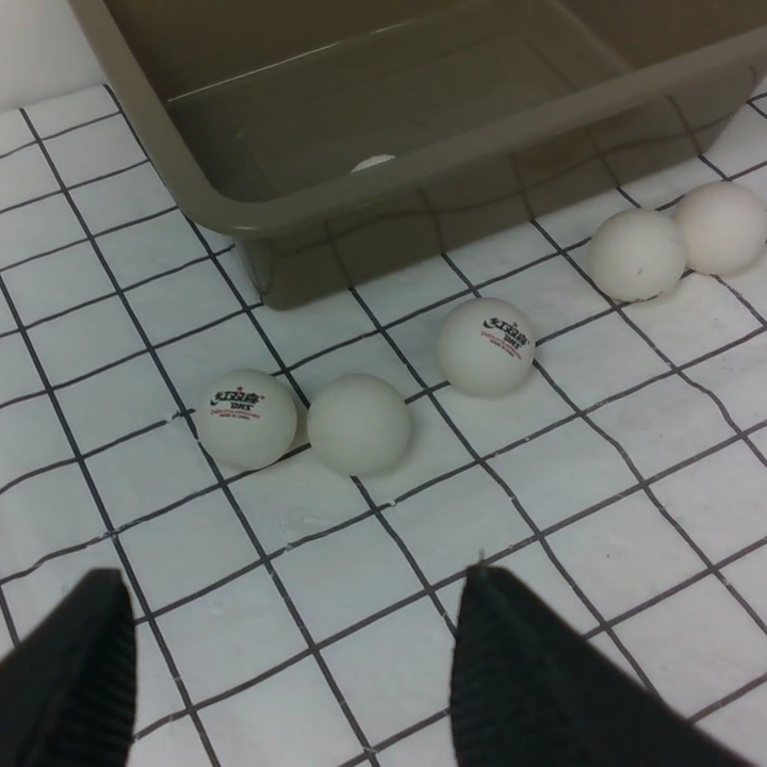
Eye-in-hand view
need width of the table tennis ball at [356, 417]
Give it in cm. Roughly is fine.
4 cm

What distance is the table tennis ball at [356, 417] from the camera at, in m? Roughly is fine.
0.36 m

